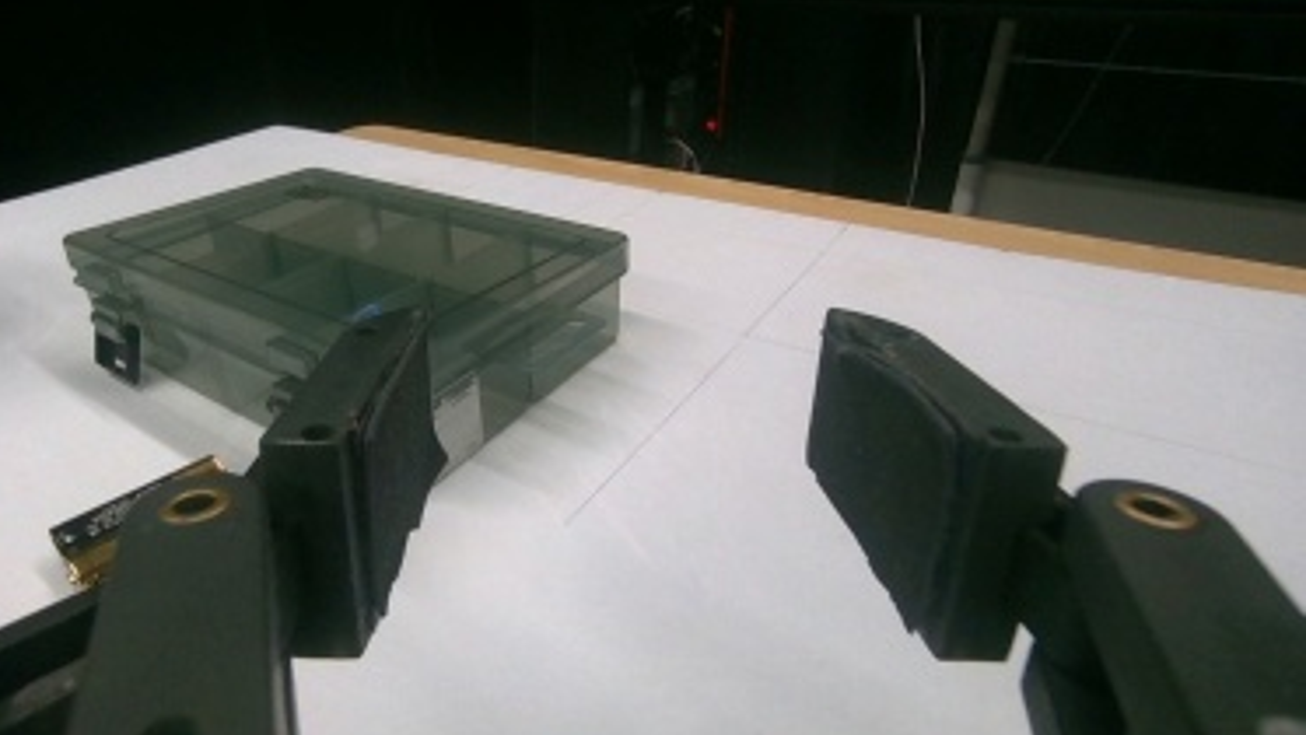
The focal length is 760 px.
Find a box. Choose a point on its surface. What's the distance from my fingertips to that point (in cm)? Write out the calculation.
Where the fingertips would meet: pixel (621, 391), depth ≈ 11.2 cm
Box: pixel (215, 295), depth ≈ 26.1 cm
Ahead = object depth − fingertip depth = 26.1 − 11.2 = 14.9 cm
Right of the fingertips ≈ -12.8 cm
Down from the fingertips ≈ -2.4 cm
Straight-line distance = √(ahead² + right² + down²) = √(14.9² + (-12.8)² + (-2.4)²) = 19.8 cm
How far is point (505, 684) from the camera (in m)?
0.182
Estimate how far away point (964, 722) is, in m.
0.170
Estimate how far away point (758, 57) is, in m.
1.791
